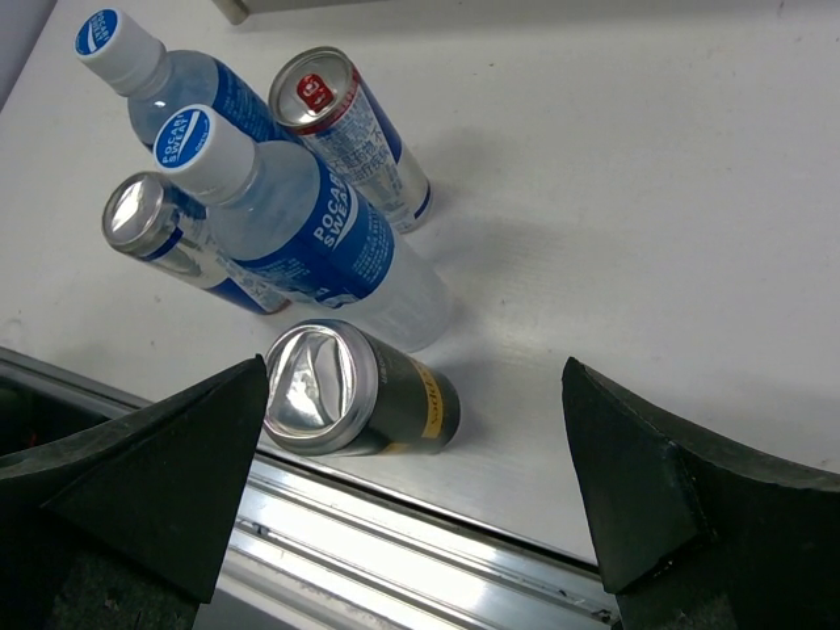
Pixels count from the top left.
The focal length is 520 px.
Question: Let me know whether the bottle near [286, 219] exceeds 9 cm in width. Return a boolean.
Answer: False

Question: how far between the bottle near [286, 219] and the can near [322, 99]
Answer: 0.098 m.

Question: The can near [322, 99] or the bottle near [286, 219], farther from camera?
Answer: The can.

